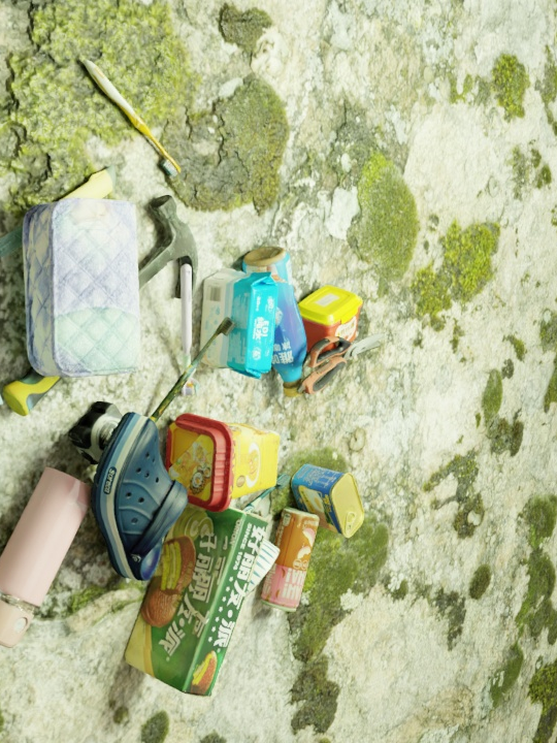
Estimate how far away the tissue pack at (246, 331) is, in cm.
124.0
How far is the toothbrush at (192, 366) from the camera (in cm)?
120.0
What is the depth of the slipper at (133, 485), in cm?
111.9
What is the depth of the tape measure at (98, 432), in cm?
113.6
